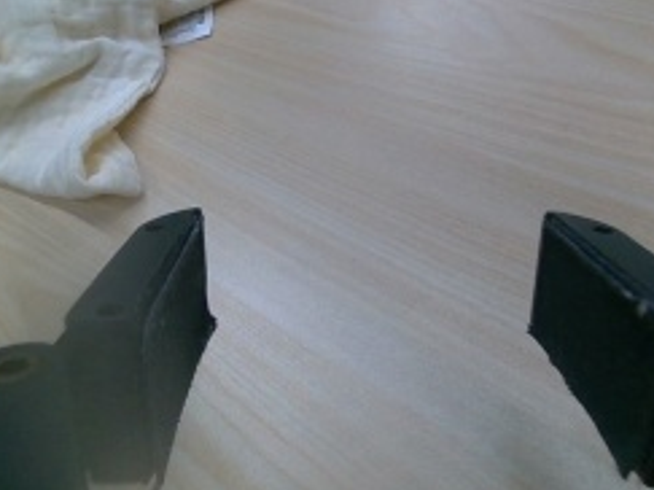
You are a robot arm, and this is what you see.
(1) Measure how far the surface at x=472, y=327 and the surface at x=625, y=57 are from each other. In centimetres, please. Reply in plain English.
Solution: The real-world distance between the surface at x=472, y=327 and the surface at x=625, y=57 is approximately 11.3 centimetres.
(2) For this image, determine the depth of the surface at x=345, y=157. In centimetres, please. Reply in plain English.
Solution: In camera coordinates, the surface at x=345, y=157 has a depth of 19.0 centimetres.
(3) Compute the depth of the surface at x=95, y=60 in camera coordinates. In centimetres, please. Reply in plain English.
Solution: From the lens, the surface at x=95, y=60 is about 22.9 centimetres away.
